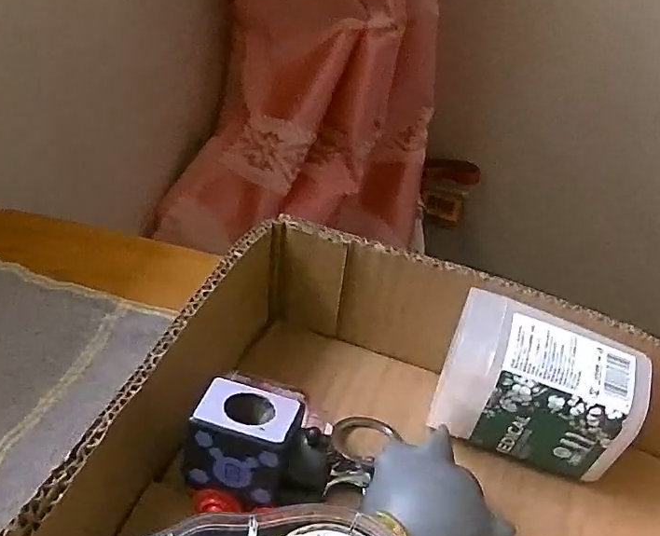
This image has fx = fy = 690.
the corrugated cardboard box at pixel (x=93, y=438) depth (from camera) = 20.9 centimetres
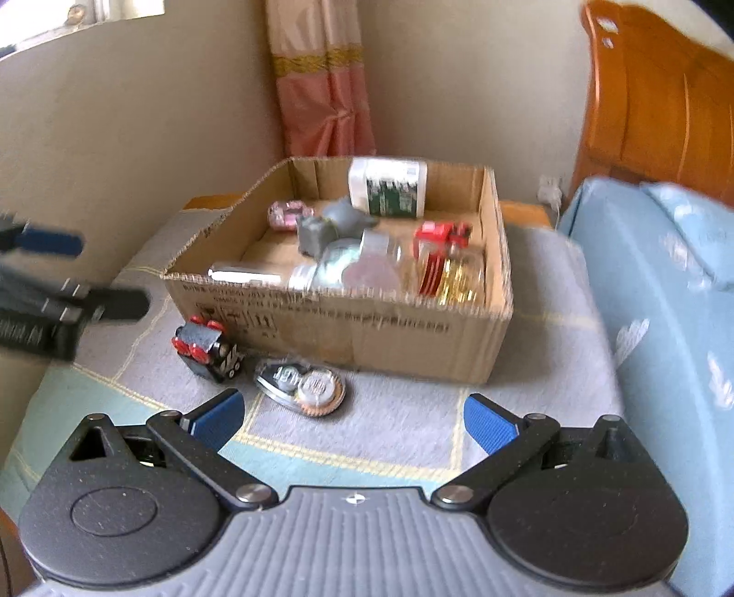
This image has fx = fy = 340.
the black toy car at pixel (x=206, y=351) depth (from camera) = 22.3 centimetres
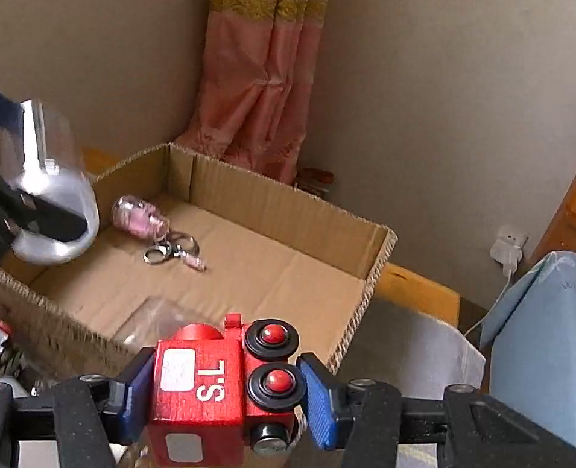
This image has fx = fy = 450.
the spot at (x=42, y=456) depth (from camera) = 22.9 centimetres
